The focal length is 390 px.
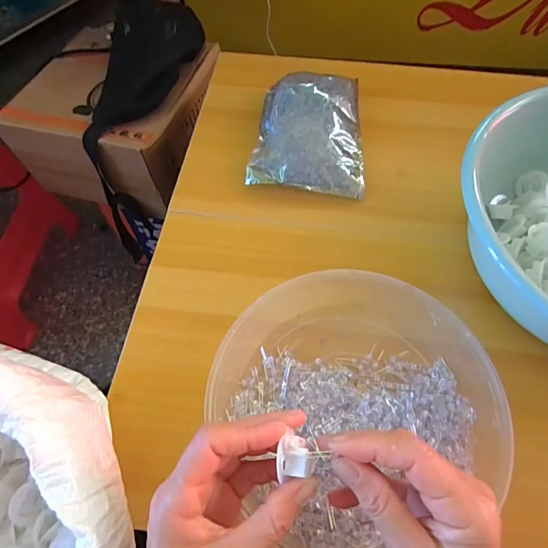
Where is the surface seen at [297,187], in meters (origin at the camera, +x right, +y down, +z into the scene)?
(0.027, -0.097, 0.441)

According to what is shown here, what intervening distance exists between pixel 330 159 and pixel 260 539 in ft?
1.212

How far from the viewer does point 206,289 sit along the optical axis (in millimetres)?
388

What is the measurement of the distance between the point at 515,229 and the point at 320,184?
0.206m

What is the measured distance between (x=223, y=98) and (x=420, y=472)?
0.481 m

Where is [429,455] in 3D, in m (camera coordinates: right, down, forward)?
(0.082, 0.096, 0.207)

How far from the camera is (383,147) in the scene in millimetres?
492

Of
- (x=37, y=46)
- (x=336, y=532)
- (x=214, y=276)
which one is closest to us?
(x=336, y=532)

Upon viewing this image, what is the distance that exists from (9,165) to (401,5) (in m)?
0.871

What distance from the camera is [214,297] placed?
1.273 feet

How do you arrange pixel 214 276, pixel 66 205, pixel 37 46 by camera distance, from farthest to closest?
pixel 37 46
pixel 66 205
pixel 214 276

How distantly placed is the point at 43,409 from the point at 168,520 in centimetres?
11.5

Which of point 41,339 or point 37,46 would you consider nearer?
point 41,339

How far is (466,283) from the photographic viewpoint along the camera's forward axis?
1.262 ft

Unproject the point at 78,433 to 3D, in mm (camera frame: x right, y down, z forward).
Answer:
(-133, 108, 266)

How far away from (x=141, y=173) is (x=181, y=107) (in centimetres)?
12.1

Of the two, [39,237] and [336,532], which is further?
[39,237]

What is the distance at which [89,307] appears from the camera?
958mm

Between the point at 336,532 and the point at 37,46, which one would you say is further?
the point at 37,46

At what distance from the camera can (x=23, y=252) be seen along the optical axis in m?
0.877

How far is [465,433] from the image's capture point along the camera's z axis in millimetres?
319

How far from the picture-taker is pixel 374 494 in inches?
8.33

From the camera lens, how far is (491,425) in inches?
12.12
